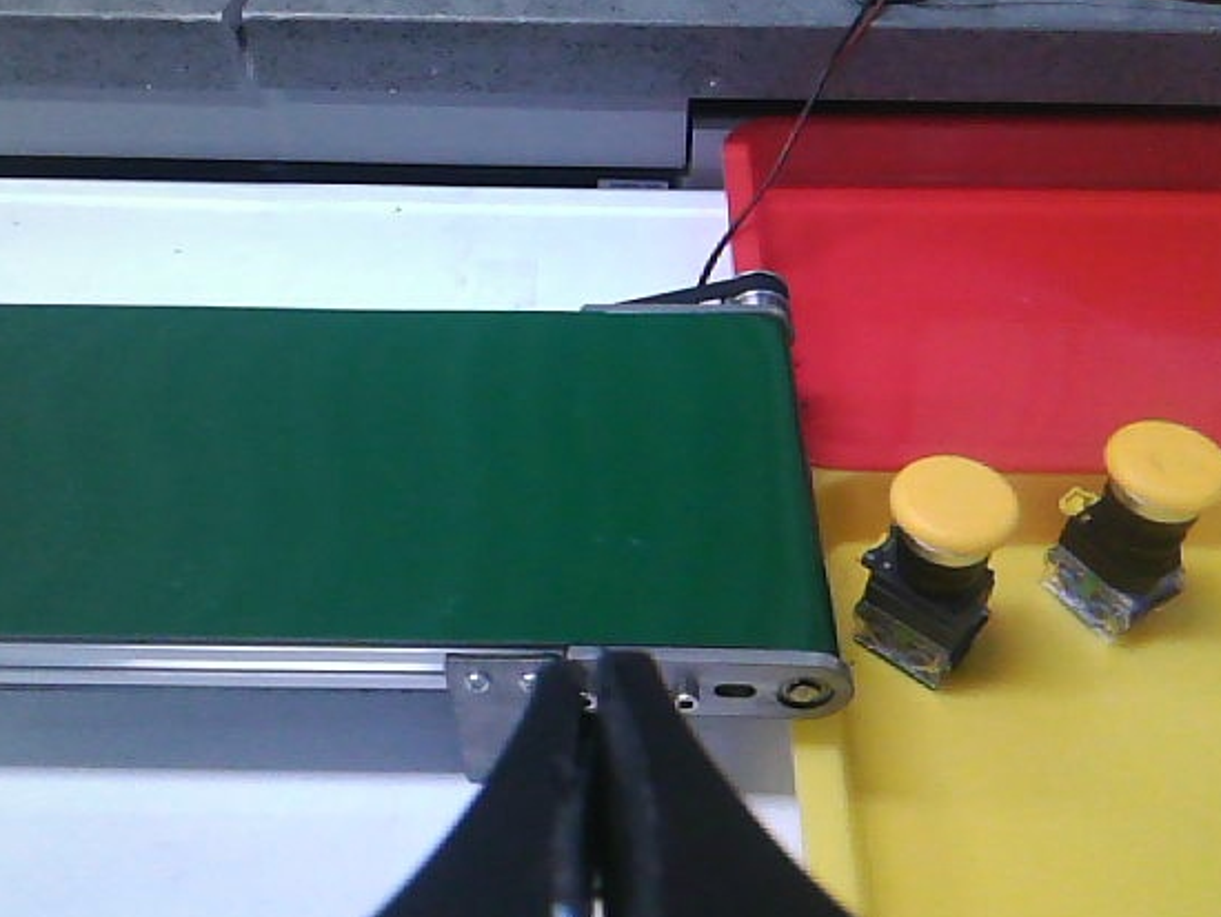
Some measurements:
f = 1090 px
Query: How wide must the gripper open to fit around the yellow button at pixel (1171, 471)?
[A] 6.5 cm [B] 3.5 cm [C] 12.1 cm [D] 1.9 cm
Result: B
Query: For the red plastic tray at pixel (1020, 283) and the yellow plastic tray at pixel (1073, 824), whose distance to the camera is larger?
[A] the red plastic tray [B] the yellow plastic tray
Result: A
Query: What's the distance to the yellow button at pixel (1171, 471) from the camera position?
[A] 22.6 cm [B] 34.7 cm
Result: B
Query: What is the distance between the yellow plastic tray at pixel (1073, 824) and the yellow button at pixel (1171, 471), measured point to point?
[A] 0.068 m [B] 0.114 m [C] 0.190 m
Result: B
